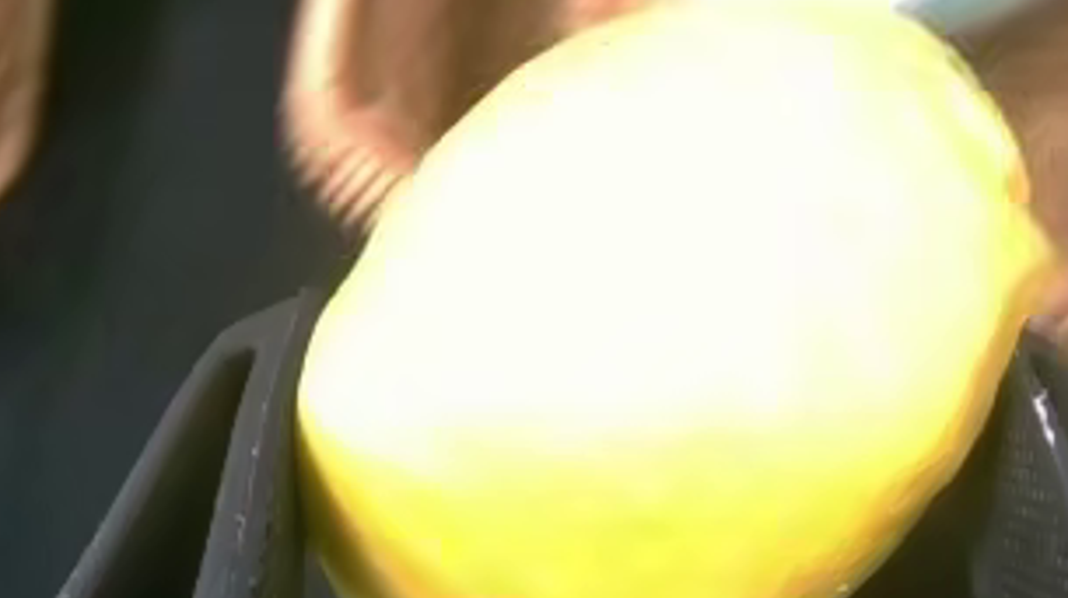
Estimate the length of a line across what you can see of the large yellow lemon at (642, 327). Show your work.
True size ≈ 5.9 cm
Opposite edges: (429, 154), (899, 536)
Size in pixels = sqrt((899 - 429)^2 + (536 - 154)^2) = 606 px
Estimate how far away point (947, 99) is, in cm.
10.6
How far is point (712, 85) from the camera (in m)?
0.105
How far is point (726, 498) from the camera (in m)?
0.098
